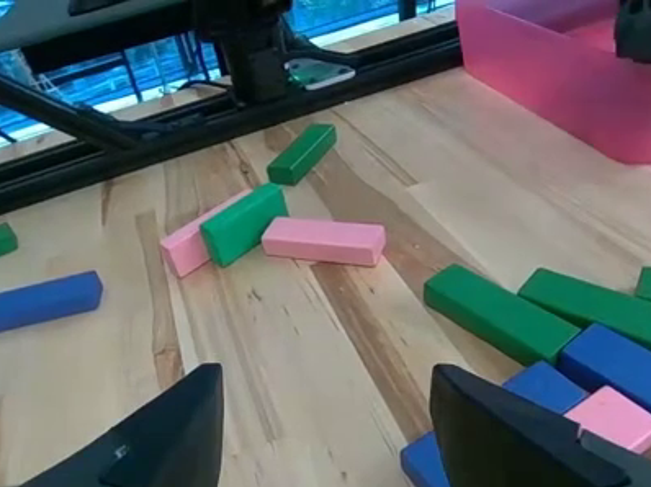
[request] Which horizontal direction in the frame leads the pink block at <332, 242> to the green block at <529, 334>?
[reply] right
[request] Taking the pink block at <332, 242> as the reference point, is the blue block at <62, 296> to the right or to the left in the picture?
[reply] left
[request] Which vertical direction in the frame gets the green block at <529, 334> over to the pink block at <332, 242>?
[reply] up
